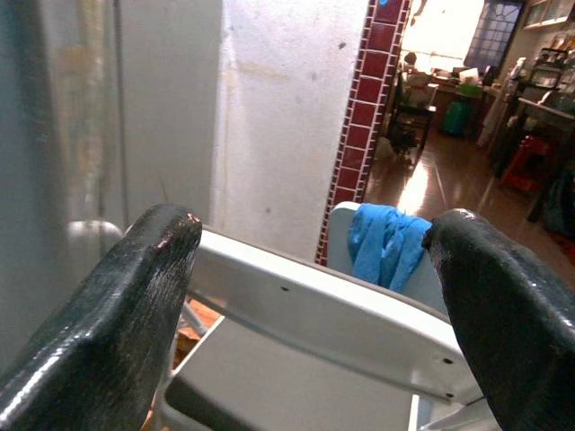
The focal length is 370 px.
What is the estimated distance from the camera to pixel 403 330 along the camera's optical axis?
0.971ft

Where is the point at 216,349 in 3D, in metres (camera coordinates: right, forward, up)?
(-0.111, 0.561, -0.212)

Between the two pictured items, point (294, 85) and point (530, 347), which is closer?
point (530, 347)

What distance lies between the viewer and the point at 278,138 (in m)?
0.87

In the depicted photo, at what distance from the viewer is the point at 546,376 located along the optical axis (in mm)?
60

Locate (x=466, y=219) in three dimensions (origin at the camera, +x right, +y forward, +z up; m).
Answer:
(0.044, 0.089, -0.002)

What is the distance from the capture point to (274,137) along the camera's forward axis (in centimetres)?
86.8

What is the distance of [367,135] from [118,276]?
75.7 cm

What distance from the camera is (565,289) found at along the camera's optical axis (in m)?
0.07

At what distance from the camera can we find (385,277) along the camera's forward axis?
656 mm

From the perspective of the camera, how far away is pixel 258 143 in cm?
88.5

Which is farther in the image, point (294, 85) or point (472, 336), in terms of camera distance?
point (294, 85)

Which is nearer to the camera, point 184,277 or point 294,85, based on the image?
point 184,277

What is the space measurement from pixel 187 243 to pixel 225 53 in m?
0.84

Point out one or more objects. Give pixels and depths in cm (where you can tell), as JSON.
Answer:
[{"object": "blue cloth", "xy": [387, 247], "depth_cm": 65.3}, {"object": "white plastic chair", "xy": [315, 315]}]

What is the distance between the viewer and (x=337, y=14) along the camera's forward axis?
727 mm

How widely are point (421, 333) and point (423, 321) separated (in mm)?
11
